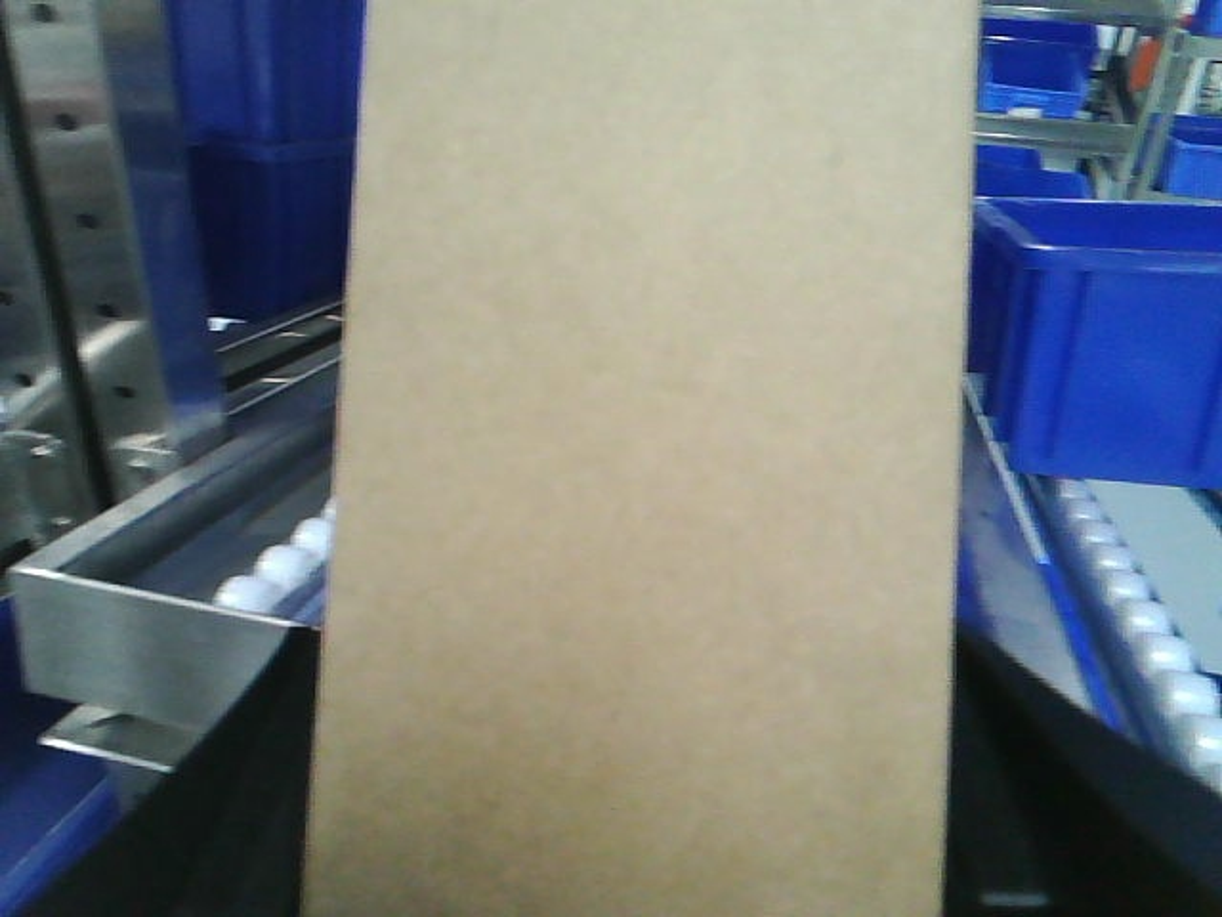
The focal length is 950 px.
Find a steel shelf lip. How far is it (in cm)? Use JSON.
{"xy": [134, 642], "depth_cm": 43.4}
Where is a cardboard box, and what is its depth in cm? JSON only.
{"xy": [650, 438], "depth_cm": 8.4}
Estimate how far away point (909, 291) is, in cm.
8.4
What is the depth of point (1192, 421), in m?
0.66
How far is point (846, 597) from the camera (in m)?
0.09
